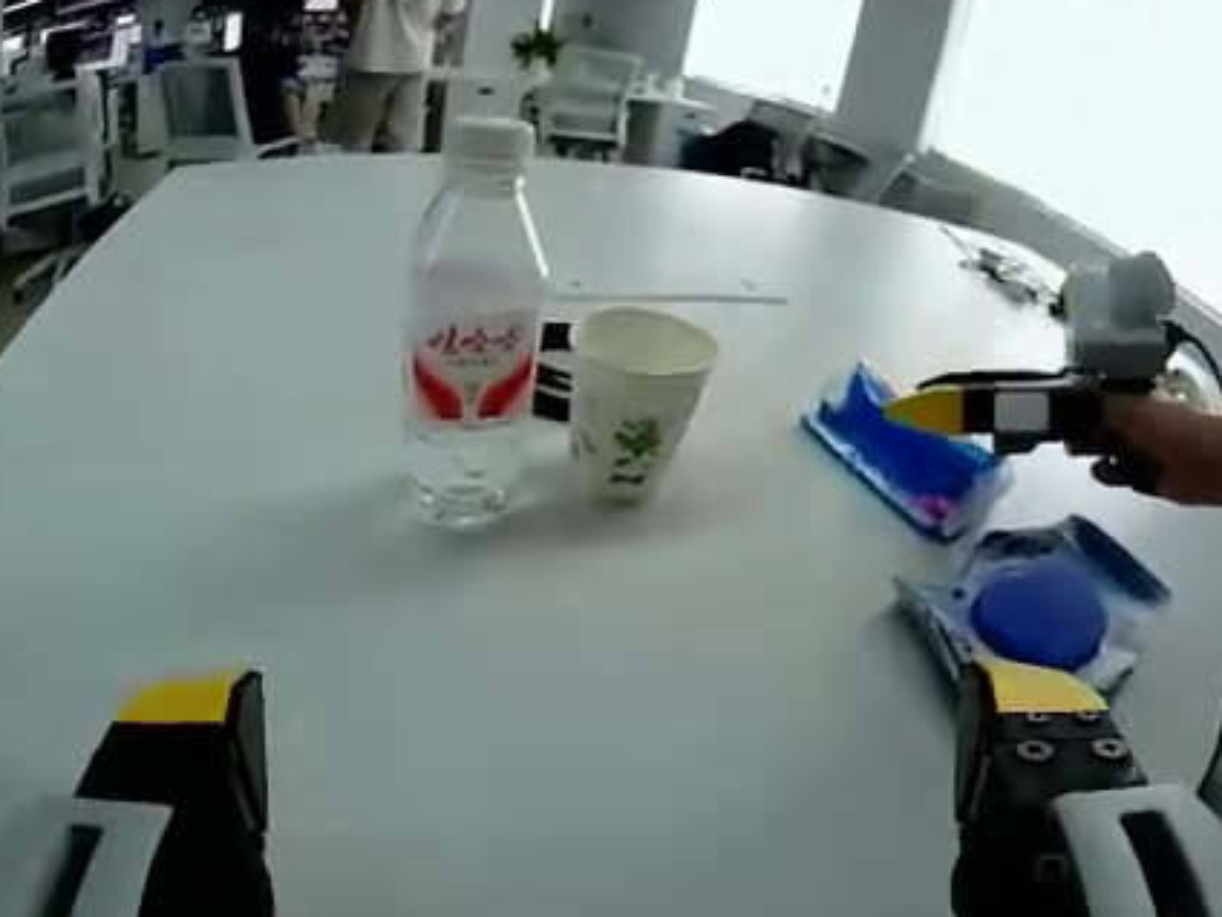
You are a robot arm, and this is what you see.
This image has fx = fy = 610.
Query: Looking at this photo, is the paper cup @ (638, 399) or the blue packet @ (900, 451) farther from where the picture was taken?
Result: The blue packet is more distant.
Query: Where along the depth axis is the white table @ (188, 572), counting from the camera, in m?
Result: It's 0.217 meters away.
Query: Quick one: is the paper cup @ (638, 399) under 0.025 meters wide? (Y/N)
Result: N.
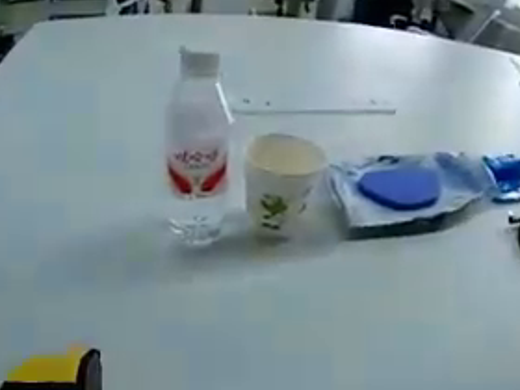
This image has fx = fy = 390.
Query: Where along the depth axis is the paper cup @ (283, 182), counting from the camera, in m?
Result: It's 0.333 meters away.
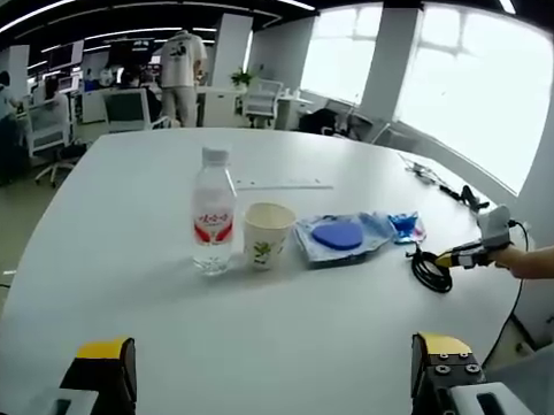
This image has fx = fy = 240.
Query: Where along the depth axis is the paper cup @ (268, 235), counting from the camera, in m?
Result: It's 0.321 meters away.
